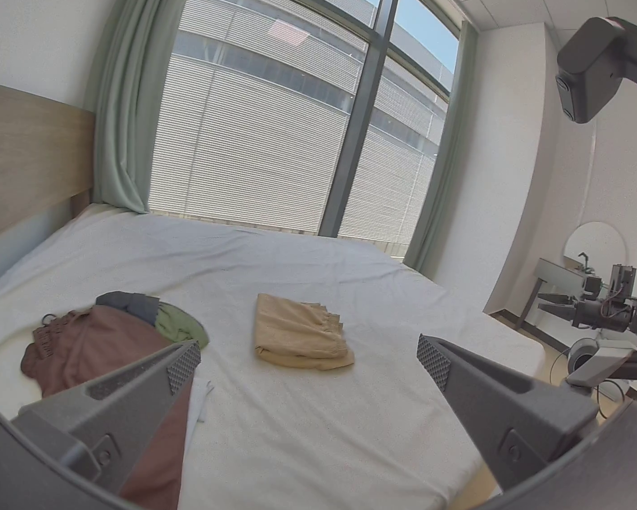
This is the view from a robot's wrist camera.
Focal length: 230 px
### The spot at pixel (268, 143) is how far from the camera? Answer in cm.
138.5 cm.

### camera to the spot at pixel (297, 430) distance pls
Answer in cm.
36.6 cm.

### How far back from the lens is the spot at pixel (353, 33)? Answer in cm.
130.0 cm.

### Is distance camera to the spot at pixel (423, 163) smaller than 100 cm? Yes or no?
No.

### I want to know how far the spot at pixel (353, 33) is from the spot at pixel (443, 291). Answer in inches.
76.6 in.

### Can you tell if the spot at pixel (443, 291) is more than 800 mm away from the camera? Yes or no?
Yes.

